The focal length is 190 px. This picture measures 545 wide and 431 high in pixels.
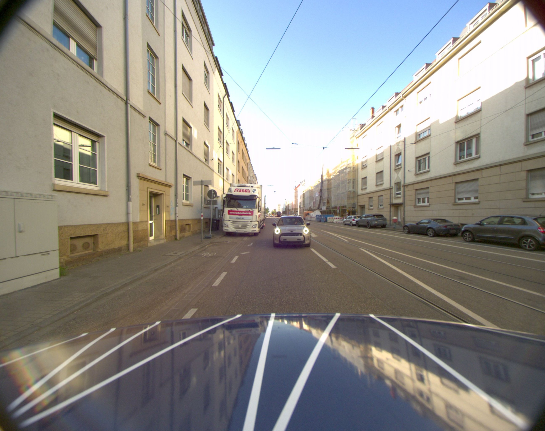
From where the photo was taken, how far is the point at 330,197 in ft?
140

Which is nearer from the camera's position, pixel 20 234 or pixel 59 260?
pixel 20 234

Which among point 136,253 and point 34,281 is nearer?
point 34,281

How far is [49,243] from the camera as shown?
4.02m

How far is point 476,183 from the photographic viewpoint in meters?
13.9

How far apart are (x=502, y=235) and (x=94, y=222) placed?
1660 cm

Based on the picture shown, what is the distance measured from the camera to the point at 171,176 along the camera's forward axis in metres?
10.1

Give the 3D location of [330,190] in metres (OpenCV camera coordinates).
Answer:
(13.75, -6.52, 46.61)

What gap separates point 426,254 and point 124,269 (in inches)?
410

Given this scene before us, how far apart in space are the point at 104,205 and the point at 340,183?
34.2 meters

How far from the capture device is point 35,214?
379cm

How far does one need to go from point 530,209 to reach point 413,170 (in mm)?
9856

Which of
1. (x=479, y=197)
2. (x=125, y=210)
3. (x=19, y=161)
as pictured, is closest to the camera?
(x=19, y=161)

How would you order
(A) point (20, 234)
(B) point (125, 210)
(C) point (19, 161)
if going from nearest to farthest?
(A) point (20, 234) → (C) point (19, 161) → (B) point (125, 210)

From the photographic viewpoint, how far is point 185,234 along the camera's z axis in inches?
469

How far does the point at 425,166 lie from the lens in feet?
62.3

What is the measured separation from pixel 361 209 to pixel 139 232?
3135 cm

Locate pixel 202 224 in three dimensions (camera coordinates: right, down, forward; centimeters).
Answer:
(-544, 53, 1458)

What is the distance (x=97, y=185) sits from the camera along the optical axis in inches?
234

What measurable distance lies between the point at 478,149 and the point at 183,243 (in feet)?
69.1

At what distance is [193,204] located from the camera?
513 inches

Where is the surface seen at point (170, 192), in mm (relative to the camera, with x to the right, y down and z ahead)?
(-5399, -1322, 10001)

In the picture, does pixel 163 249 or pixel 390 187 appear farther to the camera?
pixel 390 187
